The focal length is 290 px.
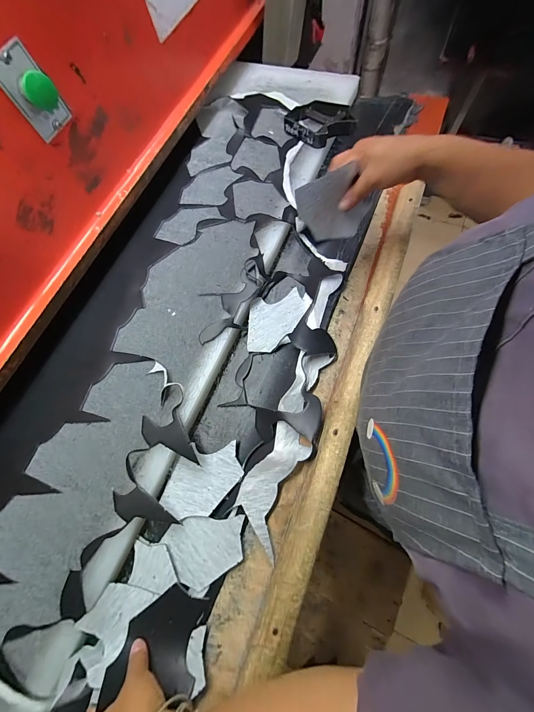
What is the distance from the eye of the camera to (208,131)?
0.636 metres

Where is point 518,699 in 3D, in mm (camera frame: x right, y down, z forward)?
(131, 177, 167)

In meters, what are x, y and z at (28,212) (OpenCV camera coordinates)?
(-0.342, -0.208, 0.393)

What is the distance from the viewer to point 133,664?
363 mm

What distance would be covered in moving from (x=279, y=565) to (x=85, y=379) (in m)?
0.402

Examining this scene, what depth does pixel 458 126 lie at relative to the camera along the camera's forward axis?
1.358 m

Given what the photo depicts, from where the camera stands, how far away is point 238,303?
49.7 centimetres

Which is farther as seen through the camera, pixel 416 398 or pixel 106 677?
pixel 106 677

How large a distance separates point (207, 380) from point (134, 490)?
0.601 ft

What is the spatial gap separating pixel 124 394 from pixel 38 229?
0.280 m

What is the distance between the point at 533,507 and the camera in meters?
0.149

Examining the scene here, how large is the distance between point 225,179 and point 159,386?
0.455 metres

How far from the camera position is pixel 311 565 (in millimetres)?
367

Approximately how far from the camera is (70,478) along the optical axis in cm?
44.2

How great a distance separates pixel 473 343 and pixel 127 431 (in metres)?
0.456

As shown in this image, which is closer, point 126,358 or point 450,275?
point 450,275

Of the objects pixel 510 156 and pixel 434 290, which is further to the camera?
pixel 510 156

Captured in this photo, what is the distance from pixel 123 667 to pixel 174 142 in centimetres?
82.9

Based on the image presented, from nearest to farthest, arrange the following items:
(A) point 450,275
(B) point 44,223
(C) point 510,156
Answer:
(A) point 450,275 → (C) point 510,156 → (B) point 44,223

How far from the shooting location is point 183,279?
1.718 ft

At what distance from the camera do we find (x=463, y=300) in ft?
0.691

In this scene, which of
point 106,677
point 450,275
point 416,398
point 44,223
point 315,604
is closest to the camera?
point 416,398

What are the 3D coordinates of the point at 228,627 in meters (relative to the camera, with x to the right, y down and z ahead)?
(-0.049, 0.336, 0.391)
